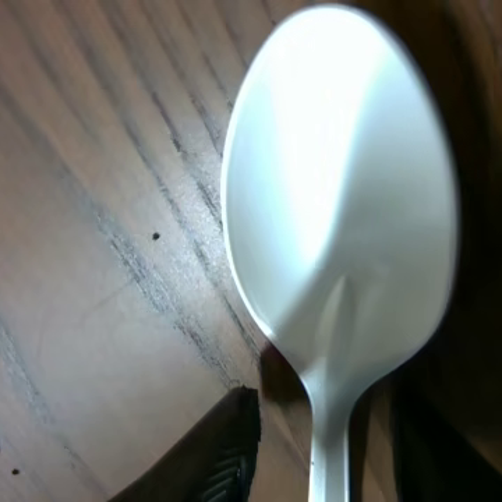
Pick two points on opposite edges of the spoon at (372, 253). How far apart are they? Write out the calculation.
Actual size: about 4.0 cm
Edges: (227, 253), (455, 253)
Size in pixels = 455 - 227 = 228 px
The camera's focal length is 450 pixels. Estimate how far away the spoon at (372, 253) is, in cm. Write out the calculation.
Distance = focal length * actual size / size in pixels = 450 * 4.0 / 228 = 7.9 cm
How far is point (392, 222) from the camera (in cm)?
7.2
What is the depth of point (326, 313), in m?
0.083
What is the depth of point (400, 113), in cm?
6.6
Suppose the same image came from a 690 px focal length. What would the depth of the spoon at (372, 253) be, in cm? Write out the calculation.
Distance = focal length * actual size / size in pixels = 690 * 4.0 / 228 = 12.1 cm
